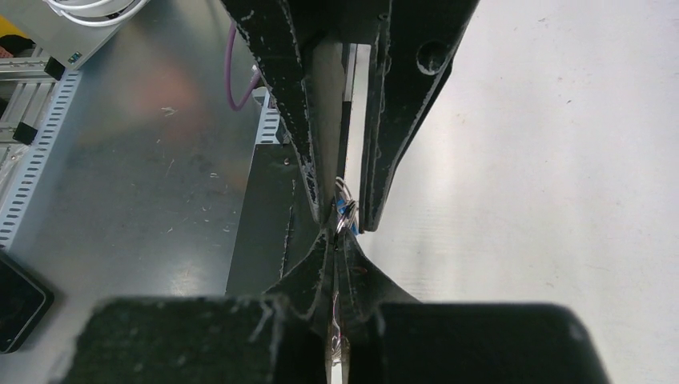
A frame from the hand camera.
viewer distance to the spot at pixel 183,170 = 47.7 centimetres.
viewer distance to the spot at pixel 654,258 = 34.9 centimetres.
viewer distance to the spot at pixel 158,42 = 57.3 centimetres.
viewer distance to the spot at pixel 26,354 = 42.0 centimetres.
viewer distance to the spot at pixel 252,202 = 44.2 centimetres.
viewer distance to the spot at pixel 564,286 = 35.3 centimetres.
